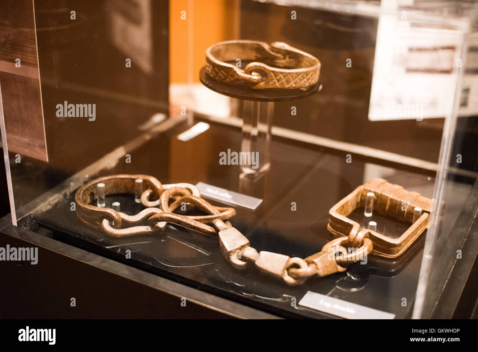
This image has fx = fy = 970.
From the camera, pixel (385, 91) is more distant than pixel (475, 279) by 26 cm.
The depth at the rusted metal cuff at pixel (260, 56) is 123 cm.
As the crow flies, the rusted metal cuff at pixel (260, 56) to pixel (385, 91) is 20 cm.
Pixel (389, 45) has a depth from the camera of 130 cm.
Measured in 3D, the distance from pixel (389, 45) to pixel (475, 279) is 38 cm.
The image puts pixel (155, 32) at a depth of 136 cm.
